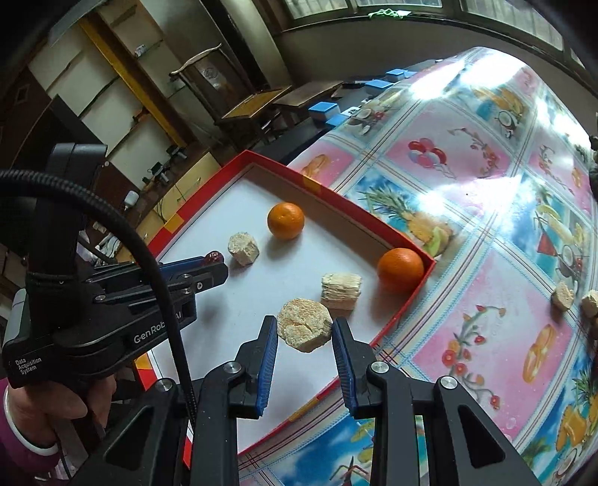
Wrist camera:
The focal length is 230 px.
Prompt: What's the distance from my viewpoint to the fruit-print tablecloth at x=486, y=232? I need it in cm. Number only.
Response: 16.1

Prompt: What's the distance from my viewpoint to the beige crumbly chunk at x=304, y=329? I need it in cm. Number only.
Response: 11.7

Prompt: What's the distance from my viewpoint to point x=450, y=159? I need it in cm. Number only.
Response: 19.8

